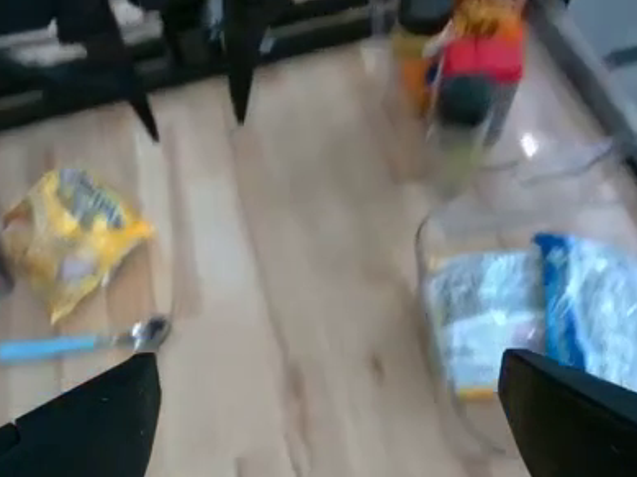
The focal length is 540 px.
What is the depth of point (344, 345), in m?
0.440
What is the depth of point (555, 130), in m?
0.515
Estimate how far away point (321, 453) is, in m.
0.403
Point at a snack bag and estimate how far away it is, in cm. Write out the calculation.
Pixel: (72, 233)
Edge pixels: (25, 277), (115, 191)
Apparent size = sqrt((115 - 25)^2 + (277 - 191)^2) = 124 px
Actual size ≈ 11.1 cm
Distance = focal length * actual size / apparent size = 540 * 11.1 / 124 = 48.3 cm
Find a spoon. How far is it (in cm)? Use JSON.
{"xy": [141, 340], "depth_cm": 45.5}
